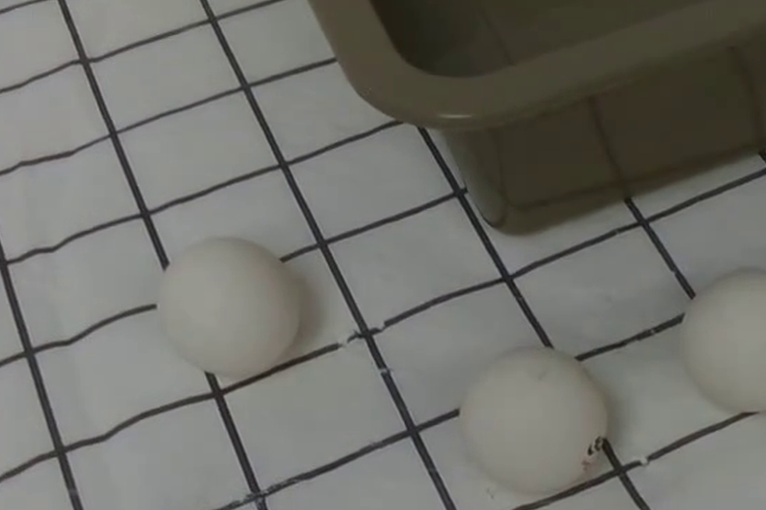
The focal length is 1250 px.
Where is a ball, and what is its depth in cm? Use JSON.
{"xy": [230, 289], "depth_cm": 36.0}
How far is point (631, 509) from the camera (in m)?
0.351
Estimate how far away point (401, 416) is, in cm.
37.2
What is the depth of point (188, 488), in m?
0.363
